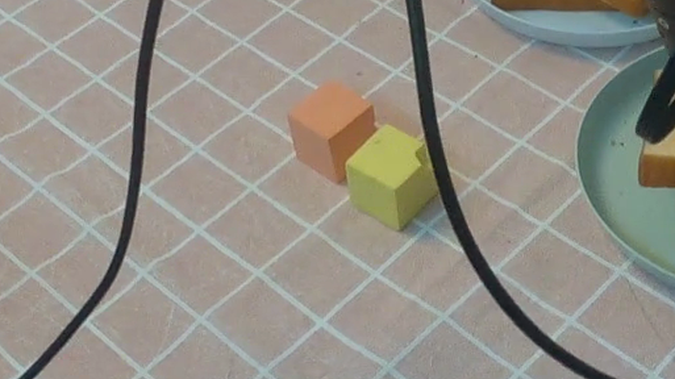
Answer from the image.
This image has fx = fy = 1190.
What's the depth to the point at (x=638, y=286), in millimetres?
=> 596
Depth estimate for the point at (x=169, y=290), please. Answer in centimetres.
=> 63.0
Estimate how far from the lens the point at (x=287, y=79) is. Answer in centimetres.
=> 73.1
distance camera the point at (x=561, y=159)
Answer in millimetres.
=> 659
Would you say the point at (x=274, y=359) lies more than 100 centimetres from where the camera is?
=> no
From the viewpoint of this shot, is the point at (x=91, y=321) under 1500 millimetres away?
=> yes
